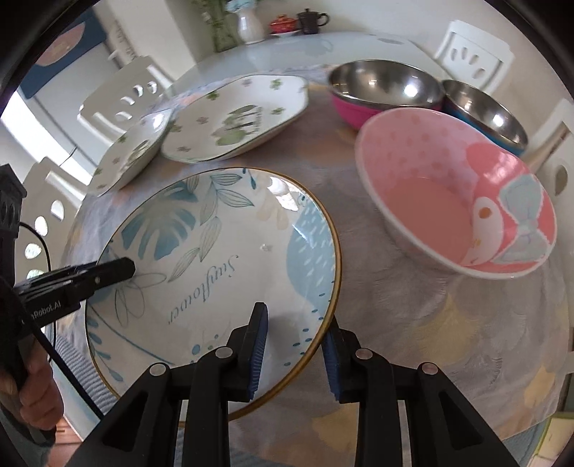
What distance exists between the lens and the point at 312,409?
0.118 meters

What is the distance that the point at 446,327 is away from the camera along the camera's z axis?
4.70 inches

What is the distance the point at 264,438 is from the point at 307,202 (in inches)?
6.38

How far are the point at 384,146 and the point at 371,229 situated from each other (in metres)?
0.063

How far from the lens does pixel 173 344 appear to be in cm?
13.2

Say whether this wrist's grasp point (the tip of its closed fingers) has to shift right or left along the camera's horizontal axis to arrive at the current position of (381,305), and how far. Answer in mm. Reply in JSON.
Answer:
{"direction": "right", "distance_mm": 61}

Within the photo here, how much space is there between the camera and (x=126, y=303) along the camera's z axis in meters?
0.138

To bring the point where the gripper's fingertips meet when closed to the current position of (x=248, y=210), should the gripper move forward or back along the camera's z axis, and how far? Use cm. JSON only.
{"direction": "forward", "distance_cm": 3.3}

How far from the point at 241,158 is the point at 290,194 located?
11.0cm

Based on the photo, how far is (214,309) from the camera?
0.451 feet

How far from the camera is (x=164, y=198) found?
0.171m

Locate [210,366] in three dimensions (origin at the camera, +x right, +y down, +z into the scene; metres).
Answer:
(-0.027, 0.039, 0.067)

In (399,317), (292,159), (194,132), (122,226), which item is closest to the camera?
(399,317)

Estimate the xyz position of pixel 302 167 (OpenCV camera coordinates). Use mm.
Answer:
(13, -81, 195)

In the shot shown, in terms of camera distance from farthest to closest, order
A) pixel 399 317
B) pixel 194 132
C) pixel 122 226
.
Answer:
pixel 194 132 → pixel 122 226 → pixel 399 317

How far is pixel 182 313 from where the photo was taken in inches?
5.53

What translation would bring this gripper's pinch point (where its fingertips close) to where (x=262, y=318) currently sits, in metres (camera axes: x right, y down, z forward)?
(-0.013, -0.006, -0.027)

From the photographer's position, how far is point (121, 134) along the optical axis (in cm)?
42.7

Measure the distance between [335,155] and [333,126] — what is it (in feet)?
0.173

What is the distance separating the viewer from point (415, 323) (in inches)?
4.97

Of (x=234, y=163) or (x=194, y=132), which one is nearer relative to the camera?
(x=234, y=163)

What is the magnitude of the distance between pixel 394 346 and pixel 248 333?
0.097m

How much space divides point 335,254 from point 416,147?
4.95 inches

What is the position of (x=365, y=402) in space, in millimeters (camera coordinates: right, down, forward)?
(23, 45, 53)

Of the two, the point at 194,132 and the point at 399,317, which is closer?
the point at 399,317

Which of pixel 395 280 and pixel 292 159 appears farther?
pixel 292 159

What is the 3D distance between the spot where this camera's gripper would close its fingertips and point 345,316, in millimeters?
38
